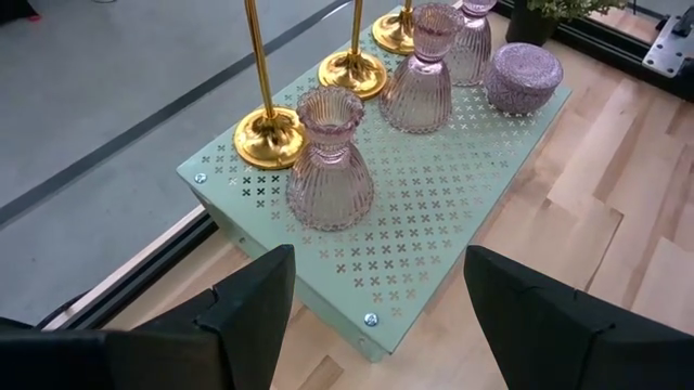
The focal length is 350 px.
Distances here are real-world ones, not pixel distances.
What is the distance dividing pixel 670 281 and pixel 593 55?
394 millimetres

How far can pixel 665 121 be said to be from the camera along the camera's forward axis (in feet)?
1.72

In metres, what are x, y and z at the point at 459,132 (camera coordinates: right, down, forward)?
(0.099, -0.060, 0.317)

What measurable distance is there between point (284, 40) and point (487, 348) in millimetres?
1904

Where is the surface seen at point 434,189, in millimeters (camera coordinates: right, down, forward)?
(68, -8, 284)

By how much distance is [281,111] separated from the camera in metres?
0.30

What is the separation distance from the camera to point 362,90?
0.33 meters

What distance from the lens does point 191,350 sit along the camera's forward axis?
0.05 metres

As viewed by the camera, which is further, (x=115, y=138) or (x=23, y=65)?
(x=23, y=65)

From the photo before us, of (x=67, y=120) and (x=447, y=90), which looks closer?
(x=447, y=90)

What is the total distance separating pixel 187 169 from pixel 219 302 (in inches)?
9.61

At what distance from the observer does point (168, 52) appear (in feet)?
5.89

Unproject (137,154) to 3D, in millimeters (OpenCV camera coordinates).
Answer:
(-889, -185, 1457)

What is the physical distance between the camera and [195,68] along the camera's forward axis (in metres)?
1.74

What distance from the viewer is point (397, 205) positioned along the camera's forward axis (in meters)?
0.28

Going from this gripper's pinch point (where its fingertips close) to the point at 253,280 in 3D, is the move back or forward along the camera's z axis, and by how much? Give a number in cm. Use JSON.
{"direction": "back", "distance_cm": 3.0}

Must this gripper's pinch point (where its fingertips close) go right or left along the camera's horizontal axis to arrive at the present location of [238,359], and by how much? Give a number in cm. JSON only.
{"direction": "left", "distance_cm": 3.1}

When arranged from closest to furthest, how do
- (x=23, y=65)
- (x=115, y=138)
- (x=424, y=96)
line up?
(x=424, y=96)
(x=115, y=138)
(x=23, y=65)

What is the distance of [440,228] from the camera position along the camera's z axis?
0.27 metres

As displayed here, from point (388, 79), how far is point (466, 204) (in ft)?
0.50

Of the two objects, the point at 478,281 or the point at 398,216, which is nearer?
the point at 478,281

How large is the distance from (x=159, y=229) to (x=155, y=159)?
0.33 m

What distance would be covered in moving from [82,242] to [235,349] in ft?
4.98

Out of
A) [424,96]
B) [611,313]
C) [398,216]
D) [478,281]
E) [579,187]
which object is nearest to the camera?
[611,313]

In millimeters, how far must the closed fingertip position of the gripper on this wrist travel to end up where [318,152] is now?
127

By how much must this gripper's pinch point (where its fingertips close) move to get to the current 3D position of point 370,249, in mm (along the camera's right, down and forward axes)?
(5, 18, 145)

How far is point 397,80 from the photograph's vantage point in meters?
0.30
